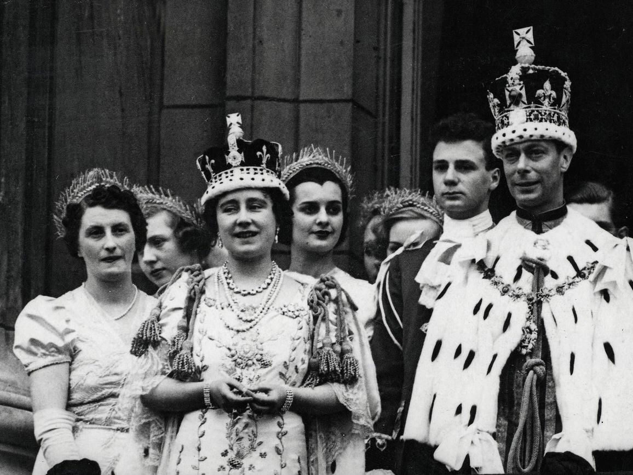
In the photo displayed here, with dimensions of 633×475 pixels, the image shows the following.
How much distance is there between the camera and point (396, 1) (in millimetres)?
8183

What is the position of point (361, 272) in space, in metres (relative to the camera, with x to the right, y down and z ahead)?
(0.20, 0.16, 7.63)

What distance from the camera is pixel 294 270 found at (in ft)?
24.8

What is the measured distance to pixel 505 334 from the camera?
275 inches

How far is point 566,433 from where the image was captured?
22.3 feet

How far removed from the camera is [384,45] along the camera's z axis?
812 cm

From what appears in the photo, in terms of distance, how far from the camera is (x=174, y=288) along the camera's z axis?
6.95m

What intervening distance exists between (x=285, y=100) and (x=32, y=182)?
1280 mm

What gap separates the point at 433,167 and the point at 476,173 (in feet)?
0.82

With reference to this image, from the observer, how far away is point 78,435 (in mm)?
7128

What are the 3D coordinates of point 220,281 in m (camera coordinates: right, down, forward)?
(-0.39, 0.18, 6.87)

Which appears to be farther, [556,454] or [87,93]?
[87,93]

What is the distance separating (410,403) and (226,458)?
0.96 m

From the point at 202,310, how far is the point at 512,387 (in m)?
1.32

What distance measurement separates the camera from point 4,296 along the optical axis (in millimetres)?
7962

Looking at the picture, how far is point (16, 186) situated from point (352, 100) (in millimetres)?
1667

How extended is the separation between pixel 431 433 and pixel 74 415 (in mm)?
1520

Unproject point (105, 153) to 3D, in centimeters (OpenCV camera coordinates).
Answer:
(-102, -41, 809)

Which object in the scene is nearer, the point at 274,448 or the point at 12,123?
the point at 274,448

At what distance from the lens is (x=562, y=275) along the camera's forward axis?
7049 millimetres

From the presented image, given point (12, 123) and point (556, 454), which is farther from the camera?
point (12, 123)
